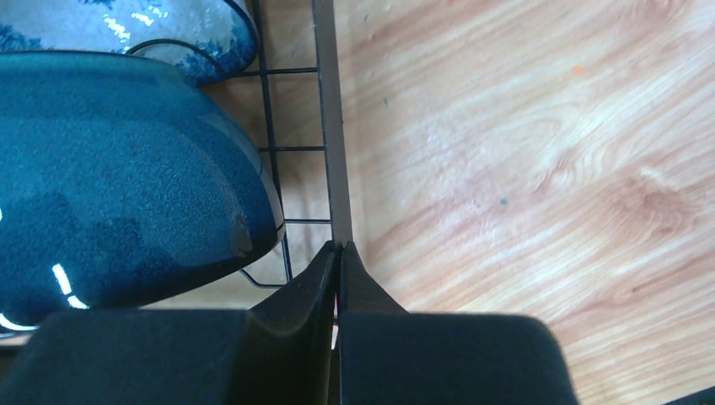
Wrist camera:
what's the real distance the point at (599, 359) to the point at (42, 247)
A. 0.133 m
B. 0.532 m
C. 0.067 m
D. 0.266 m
D
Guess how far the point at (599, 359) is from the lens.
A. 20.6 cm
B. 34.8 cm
A
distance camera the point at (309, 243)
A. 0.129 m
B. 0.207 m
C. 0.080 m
B
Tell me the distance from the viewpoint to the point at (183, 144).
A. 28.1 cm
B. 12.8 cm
B
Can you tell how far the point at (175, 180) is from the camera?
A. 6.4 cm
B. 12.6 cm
B
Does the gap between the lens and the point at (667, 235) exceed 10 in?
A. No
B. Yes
A
